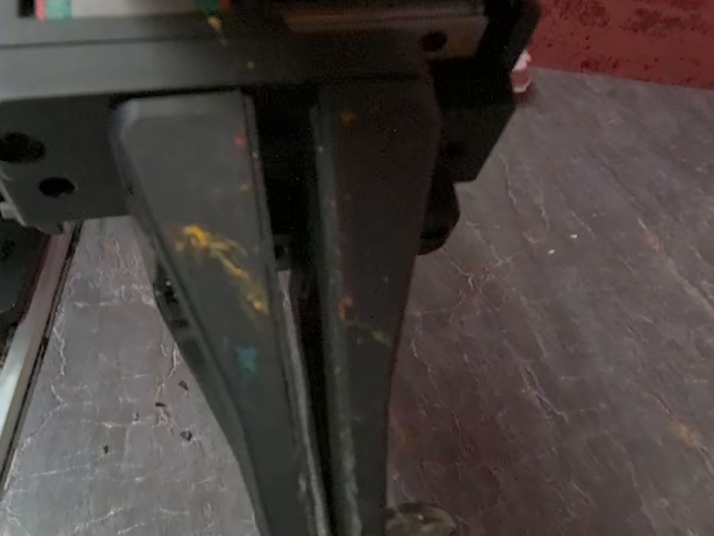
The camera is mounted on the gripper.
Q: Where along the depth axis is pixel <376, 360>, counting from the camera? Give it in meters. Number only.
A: 0.106
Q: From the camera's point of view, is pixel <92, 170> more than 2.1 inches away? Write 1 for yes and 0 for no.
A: 1
